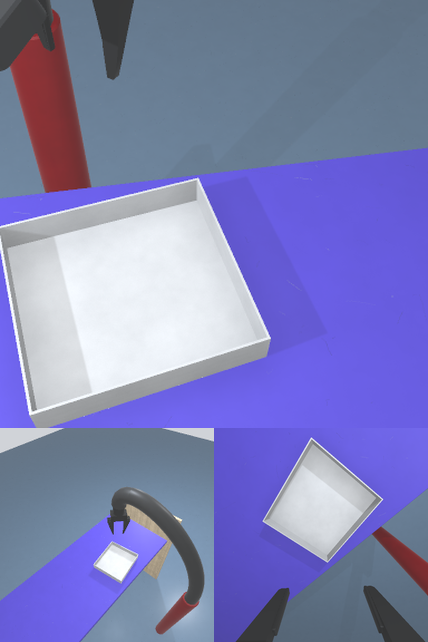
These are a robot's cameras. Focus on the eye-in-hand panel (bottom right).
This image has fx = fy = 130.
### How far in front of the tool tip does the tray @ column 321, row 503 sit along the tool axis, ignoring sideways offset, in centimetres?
30

